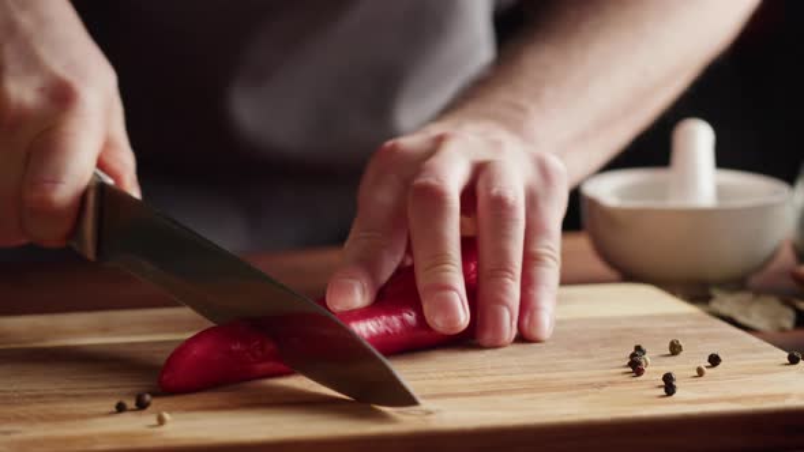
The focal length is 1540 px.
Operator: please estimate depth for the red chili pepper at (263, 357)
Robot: 71.7 centimetres, roughly.
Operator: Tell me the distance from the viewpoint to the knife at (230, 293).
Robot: 74.1 centimetres.
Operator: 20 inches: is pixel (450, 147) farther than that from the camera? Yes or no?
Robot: Yes.
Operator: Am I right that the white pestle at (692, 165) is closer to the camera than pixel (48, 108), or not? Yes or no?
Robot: No.
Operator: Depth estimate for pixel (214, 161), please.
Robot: It's 106.3 centimetres away.
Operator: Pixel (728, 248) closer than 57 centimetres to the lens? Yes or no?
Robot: No.
